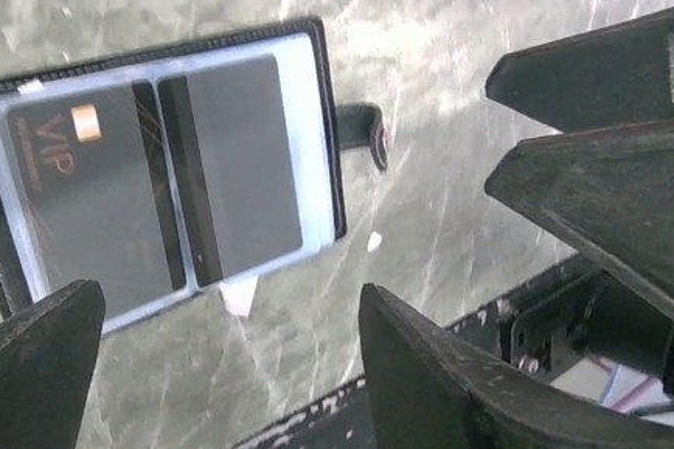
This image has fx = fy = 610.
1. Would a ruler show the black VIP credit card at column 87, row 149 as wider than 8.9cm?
No
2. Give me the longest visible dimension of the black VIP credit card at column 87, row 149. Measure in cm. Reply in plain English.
About 8.3cm, I think.
